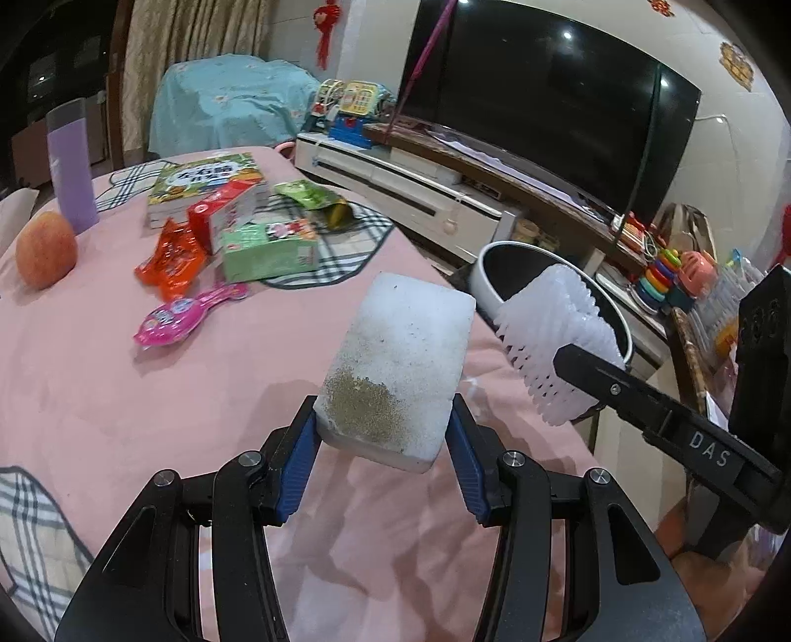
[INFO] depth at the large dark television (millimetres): 770
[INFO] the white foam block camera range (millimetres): 100
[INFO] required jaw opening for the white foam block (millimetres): 45
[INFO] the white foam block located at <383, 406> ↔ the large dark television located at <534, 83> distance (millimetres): 1291
